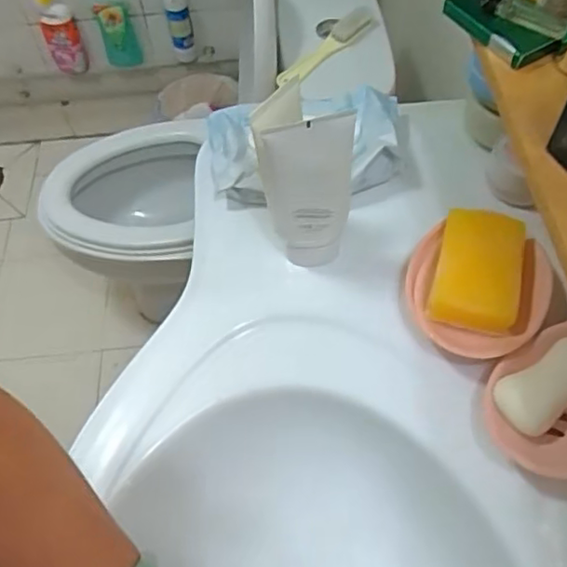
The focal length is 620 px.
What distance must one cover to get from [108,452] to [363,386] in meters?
0.225

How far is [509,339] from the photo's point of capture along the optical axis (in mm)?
517

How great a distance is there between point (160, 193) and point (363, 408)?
924mm

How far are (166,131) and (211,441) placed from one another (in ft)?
2.938

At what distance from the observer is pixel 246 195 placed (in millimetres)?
642

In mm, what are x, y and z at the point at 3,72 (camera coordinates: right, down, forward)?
(-750, -566, 1625)

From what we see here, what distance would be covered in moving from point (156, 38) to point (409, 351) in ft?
4.165

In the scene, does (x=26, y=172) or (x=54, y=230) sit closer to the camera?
(x=54, y=230)

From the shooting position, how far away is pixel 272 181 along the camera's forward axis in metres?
0.518

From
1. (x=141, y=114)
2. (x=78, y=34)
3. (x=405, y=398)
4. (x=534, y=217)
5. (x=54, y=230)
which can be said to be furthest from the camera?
(x=141, y=114)

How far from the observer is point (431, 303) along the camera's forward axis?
529mm

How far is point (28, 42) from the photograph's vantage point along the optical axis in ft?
5.091

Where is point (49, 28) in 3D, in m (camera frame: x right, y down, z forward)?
(-0.585, -0.639, 1.513)

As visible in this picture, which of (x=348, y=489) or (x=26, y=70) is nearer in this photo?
(x=348, y=489)

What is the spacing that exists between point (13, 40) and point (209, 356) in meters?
1.346

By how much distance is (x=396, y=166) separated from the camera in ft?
2.094

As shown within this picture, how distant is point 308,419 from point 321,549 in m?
0.112

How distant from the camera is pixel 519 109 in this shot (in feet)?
1.427

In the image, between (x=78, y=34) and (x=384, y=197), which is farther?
(x=78, y=34)

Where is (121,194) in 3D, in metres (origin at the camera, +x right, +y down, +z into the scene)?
(-0.353, -0.195, 1.344)

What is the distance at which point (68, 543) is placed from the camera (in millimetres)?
357

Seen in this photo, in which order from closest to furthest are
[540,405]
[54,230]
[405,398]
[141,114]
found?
1. [540,405]
2. [405,398]
3. [54,230]
4. [141,114]

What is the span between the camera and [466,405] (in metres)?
0.534
